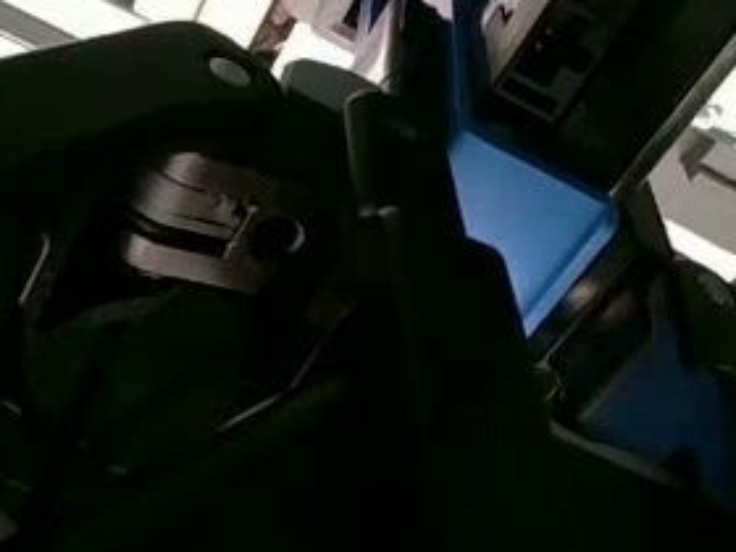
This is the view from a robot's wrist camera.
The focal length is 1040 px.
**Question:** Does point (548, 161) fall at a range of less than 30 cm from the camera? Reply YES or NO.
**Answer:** YES

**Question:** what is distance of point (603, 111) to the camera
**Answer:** 12.5 cm

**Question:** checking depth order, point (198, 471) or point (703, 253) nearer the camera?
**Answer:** point (198, 471)

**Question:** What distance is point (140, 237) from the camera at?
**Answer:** 10.6 cm

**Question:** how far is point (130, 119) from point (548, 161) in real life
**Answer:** 5.3 cm

